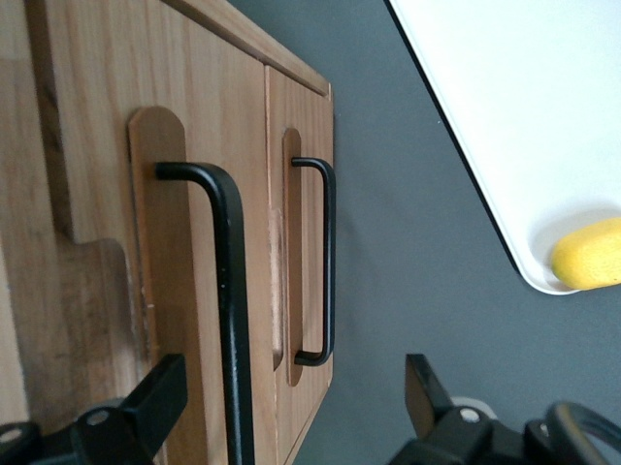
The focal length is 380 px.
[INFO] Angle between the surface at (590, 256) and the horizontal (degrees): 16
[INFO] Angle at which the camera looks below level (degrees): 68
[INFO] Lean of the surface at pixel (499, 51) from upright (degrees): 89
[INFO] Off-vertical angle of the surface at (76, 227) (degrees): 0
